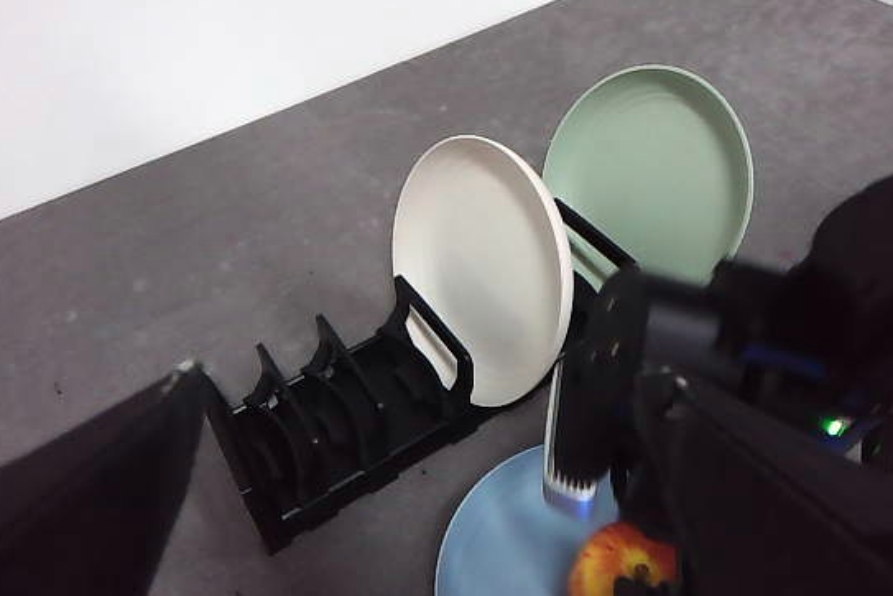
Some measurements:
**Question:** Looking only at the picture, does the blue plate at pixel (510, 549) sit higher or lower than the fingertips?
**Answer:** lower

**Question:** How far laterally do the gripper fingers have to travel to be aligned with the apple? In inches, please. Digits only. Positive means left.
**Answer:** -4.3

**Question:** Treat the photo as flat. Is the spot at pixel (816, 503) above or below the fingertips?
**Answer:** below

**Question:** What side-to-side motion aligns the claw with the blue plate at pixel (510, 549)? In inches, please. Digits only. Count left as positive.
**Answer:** -2.3

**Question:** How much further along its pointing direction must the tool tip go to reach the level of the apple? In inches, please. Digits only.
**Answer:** 8.3

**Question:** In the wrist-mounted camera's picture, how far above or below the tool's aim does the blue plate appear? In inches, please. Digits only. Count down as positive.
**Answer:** +11.7

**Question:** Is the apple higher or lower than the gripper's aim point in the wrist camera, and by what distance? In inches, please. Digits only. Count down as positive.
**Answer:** +9.4

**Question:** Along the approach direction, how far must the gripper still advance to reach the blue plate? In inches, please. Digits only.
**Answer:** 10.8

